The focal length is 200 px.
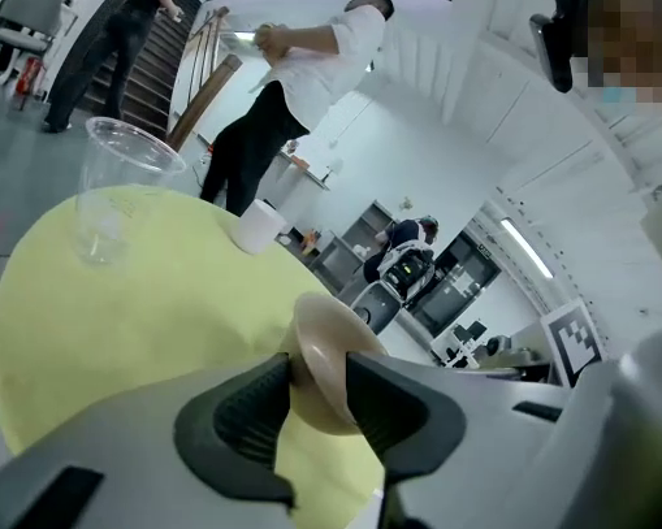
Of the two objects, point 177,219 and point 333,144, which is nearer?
point 177,219

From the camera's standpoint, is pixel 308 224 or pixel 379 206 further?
pixel 308 224

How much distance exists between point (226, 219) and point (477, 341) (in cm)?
450.9

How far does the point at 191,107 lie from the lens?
4.561 ft

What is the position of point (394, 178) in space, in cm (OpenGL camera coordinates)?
(74.1, 97.9, -209.9)

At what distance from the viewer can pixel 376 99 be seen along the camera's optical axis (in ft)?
6.896

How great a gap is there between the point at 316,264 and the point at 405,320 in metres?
3.062

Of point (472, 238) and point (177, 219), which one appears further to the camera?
point (472, 238)

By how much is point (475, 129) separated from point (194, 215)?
2.858m

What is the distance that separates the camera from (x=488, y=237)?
10.889 ft

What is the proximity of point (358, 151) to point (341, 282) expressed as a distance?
5.305 ft

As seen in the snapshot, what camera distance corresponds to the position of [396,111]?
2.042 metres

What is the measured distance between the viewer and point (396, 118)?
2.050 metres

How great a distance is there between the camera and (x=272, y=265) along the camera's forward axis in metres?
0.417

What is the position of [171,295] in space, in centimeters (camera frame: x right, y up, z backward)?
(-17.0, -3.5, -17.1)

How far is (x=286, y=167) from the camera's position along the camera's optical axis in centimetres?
222.8

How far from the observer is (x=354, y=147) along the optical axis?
7.274 ft

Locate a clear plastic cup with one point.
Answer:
(116, 186)
